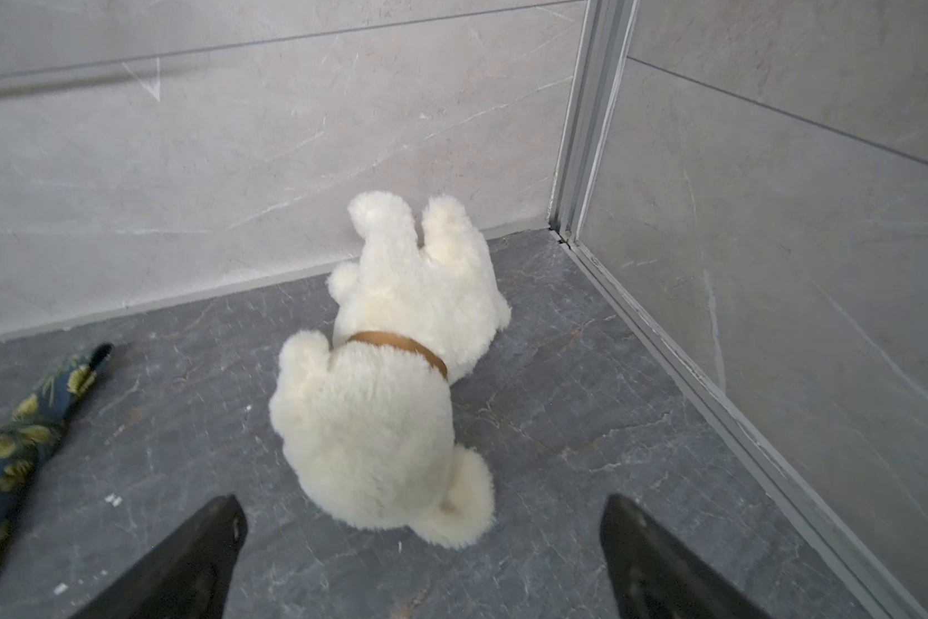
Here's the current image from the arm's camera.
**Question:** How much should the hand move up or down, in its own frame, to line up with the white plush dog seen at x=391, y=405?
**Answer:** down by 62 millimeters

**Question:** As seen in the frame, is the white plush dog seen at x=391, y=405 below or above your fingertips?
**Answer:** above

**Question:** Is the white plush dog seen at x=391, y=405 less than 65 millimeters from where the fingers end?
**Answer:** no

